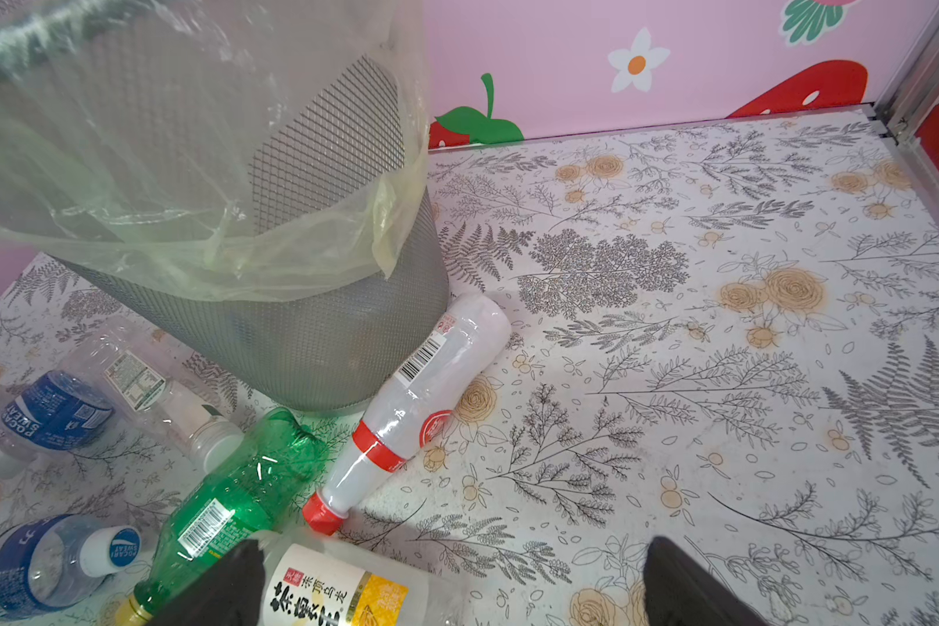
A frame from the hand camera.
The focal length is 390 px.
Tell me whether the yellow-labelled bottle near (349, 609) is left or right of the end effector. Left.
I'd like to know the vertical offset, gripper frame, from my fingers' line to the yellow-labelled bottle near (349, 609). 13.9 cm down.
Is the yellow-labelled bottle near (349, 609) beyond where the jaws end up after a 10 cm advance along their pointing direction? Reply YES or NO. NO.
